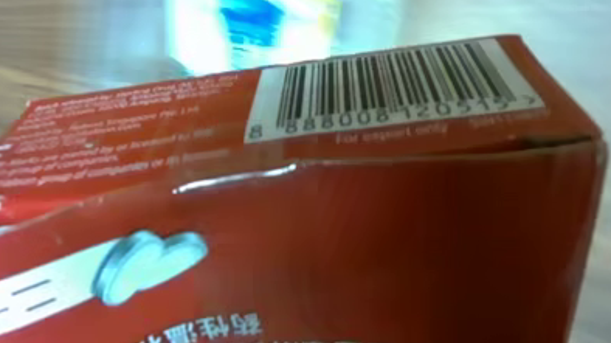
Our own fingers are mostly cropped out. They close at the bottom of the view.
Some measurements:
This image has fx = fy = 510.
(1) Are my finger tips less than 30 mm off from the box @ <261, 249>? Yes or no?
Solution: no
